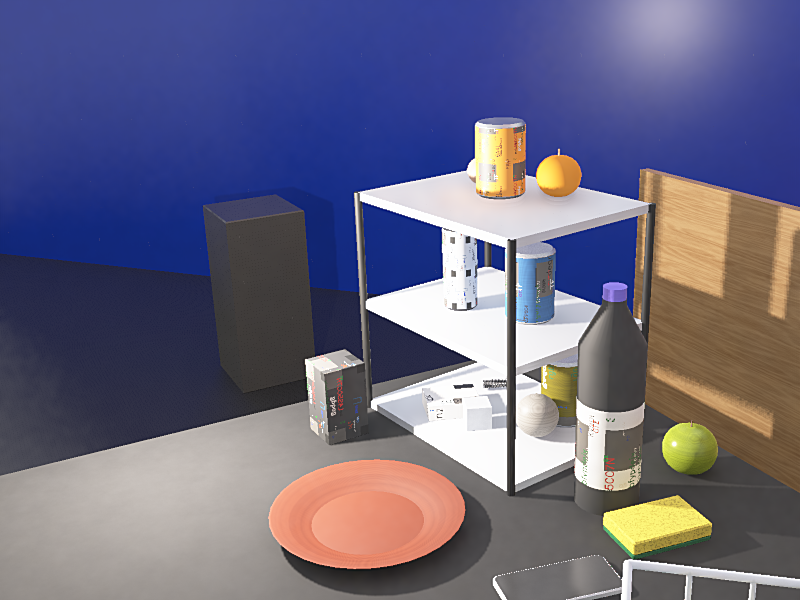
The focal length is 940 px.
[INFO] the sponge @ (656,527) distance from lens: 1.19 metres
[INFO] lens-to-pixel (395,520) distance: 1.26 metres
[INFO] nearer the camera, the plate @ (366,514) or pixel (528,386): the plate @ (366,514)
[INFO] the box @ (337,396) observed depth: 1.45 metres
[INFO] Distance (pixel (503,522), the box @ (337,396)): 0.34 metres
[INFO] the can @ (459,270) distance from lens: 1.44 metres
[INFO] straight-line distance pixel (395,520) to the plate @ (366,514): 0.04 metres
